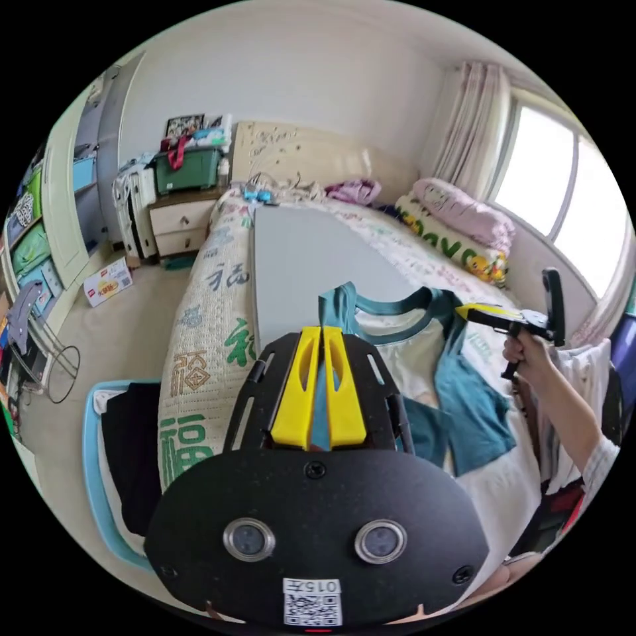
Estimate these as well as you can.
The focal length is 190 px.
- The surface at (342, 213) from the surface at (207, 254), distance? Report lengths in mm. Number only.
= 911
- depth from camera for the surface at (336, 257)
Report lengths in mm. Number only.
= 555
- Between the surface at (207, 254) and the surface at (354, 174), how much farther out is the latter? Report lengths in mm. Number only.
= 954
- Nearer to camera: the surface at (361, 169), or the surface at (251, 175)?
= surface at (251, 175)
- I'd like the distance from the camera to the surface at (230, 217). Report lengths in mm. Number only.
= 710
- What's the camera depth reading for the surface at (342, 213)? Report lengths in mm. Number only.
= 1074
